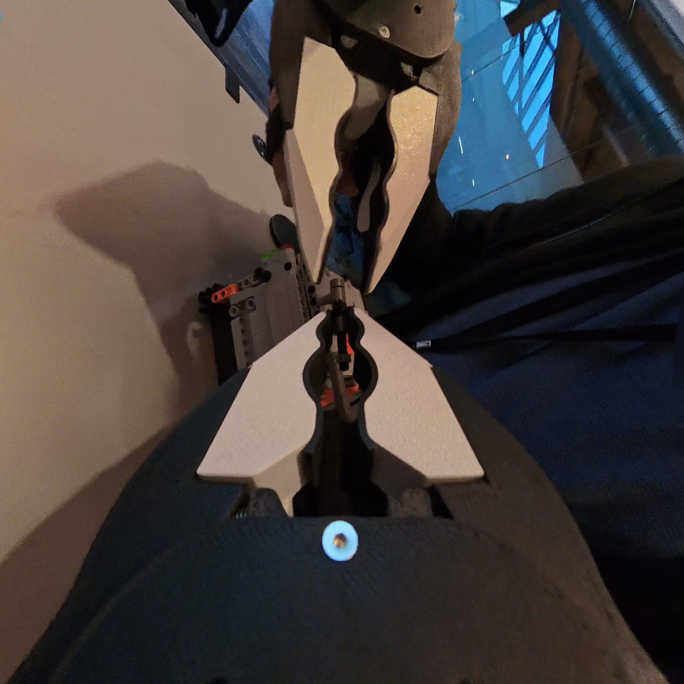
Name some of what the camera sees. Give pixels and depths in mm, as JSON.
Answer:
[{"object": "thin grey rod", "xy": [337, 289], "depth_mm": 145}]

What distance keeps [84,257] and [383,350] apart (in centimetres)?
18.1

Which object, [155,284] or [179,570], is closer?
[179,570]

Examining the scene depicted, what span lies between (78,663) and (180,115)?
35.2 centimetres

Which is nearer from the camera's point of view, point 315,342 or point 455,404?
point 455,404

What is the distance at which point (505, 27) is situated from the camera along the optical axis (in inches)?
113.68

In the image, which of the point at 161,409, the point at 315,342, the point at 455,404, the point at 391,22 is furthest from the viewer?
the point at 161,409

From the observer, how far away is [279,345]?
0.105 m

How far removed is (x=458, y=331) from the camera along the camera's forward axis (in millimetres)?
302

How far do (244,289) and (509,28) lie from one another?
4661 millimetres

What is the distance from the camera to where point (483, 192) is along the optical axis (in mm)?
2846

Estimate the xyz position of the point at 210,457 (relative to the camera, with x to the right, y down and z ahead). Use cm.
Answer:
(-3.1, 2.7, 6.7)

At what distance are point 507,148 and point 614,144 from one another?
2.707 ft

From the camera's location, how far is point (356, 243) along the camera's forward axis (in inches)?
118.80

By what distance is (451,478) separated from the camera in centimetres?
6.3

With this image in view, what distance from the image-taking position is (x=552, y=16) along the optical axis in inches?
114.75

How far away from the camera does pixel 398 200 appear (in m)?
0.137

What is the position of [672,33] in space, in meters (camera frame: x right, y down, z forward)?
(1.721, -1.605, 1.493)
